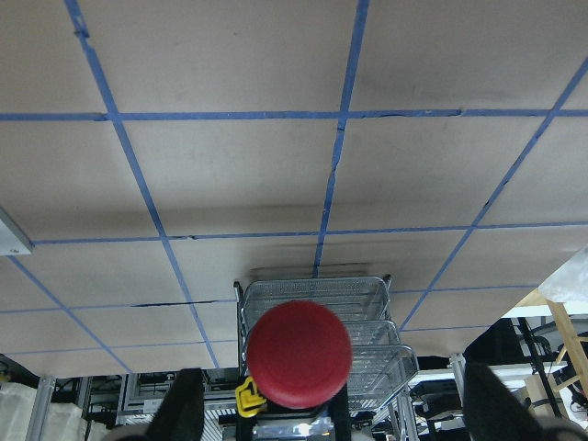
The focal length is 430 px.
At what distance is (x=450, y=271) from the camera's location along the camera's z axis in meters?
0.80

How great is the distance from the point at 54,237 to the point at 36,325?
385mm

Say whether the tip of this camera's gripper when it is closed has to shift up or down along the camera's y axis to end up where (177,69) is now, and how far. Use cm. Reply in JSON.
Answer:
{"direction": "up", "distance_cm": 20.0}

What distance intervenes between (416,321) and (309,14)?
0.82 meters

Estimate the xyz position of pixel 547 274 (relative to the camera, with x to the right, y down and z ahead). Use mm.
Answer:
(496, 103, 843)

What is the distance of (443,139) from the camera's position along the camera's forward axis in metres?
0.50

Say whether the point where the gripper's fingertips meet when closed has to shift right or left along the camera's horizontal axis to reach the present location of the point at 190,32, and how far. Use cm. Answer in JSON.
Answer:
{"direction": "left", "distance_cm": 10.4}

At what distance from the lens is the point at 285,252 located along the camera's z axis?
700 millimetres

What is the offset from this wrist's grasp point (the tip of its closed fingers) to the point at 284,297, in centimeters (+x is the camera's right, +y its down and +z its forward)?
(-3.5, 8.4, 64.2)

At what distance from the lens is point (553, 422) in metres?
0.13

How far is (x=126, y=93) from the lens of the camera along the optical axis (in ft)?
1.37

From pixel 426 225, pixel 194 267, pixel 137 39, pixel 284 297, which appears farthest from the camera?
pixel 284 297

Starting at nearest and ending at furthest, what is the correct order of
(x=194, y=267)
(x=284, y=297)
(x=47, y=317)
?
(x=194, y=267)
(x=284, y=297)
(x=47, y=317)

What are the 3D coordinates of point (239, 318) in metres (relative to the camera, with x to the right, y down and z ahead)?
(-0.105, 0.177, 0.784)

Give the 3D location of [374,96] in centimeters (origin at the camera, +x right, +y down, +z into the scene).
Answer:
(8.0, -13.0, 43.8)

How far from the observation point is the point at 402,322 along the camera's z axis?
102.1cm

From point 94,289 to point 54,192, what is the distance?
11.43 inches

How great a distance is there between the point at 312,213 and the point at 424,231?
0.19m

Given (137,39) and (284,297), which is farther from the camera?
(284,297)

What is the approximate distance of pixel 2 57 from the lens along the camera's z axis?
0.38m

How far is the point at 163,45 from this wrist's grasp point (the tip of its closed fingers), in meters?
0.33

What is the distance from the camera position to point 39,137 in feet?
1.50

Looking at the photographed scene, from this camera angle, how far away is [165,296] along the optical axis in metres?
0.81

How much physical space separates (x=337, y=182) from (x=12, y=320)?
0.74 metres

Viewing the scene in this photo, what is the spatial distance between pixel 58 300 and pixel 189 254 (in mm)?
317

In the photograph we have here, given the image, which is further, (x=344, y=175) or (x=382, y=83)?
(x=344, y=175)
